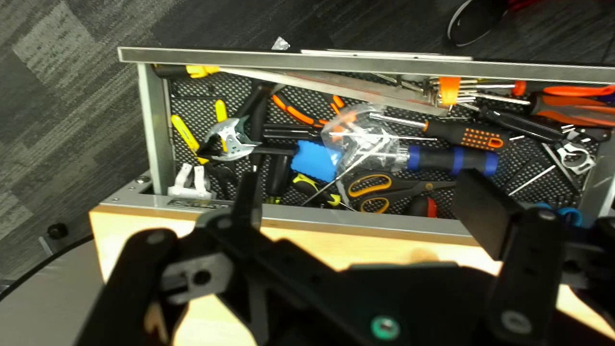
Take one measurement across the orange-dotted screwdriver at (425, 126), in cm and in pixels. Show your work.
Physical size ≈ 20.8 cm
Endpoints: (370, 116), (508, 142)
Apparent size = √((508 - 370)² + (142 - 116)²) = 140 px
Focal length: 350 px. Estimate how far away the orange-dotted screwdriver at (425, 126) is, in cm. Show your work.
Distance from the camera = focal length · physical size / apparent size = 350 · 20.8 / 140 = 52.0 cm
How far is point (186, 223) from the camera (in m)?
0.493
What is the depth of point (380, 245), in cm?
48.3
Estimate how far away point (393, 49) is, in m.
1.203
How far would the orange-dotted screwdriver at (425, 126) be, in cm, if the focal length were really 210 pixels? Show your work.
Distance from the camera = focal length · physical size / apparent size = 210 · 20.8 / 140 = 31.2 cm
